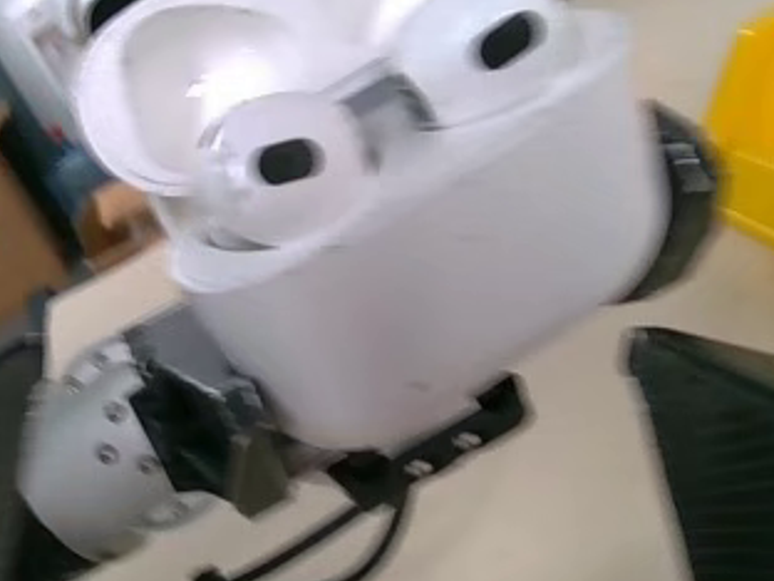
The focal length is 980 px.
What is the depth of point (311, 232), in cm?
11.2
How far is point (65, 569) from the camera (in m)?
0.278
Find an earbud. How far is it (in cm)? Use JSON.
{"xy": [286, 165], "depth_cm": 11.1}
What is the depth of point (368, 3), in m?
0.117
